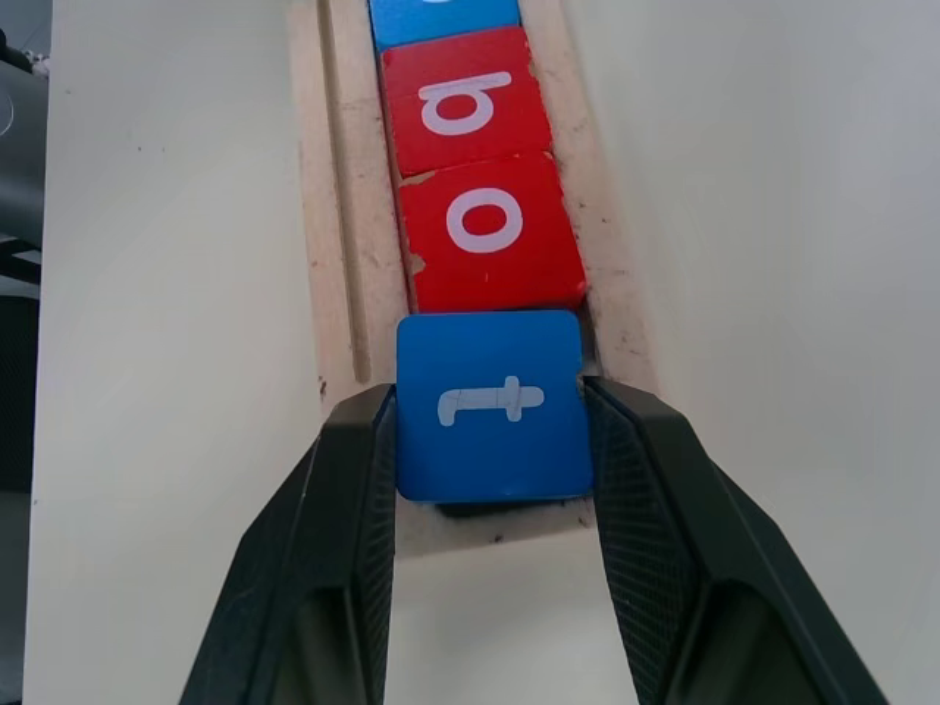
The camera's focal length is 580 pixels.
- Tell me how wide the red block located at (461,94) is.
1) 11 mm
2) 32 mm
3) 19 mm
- 2
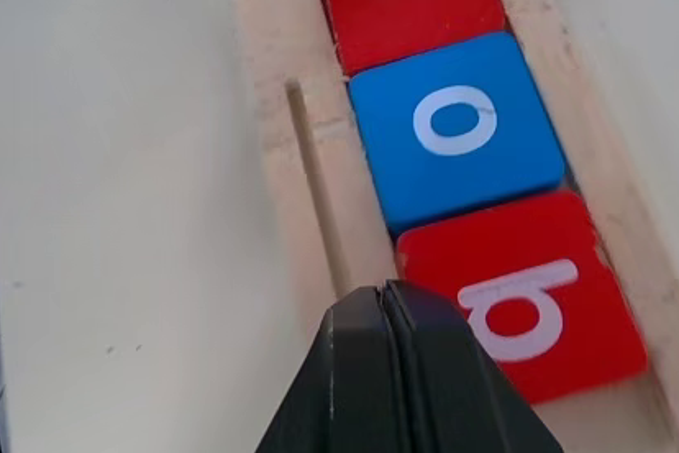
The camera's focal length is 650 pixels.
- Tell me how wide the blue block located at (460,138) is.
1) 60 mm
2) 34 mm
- 2
